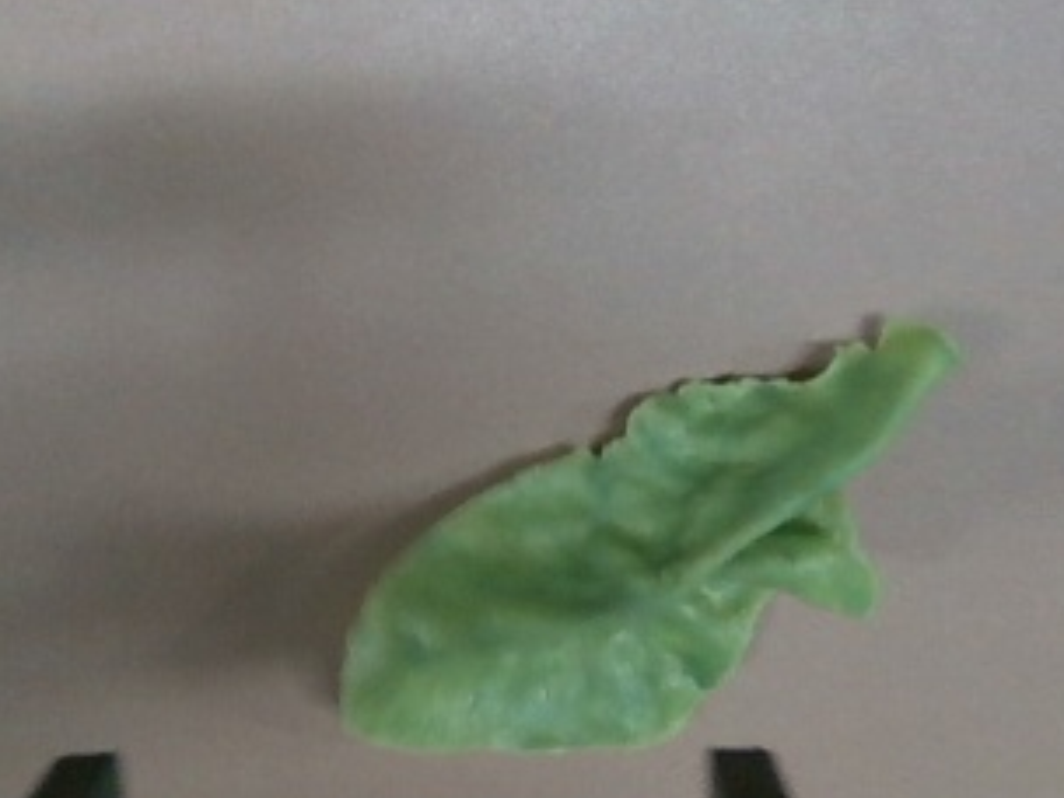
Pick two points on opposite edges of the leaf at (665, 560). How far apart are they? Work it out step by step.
True size ~ 13.3 cm
Opposite edges: (365, 736), (909, 418)
Apparent size = sqrt((909 - 365)**2 + (736 - 418)**2) = 630 px
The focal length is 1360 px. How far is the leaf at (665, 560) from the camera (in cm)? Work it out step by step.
Depth = focal length * true size / apparent size = 1360 * 13.3 / 630 = 28.7 cm
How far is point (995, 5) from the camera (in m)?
0.275
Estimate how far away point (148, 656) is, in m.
0.291
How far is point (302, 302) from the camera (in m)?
0.279
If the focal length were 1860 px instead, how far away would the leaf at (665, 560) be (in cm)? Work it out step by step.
Depth = focal length * true size / apparent size = 1860 * 13.3 / 630 = 39.3 cm
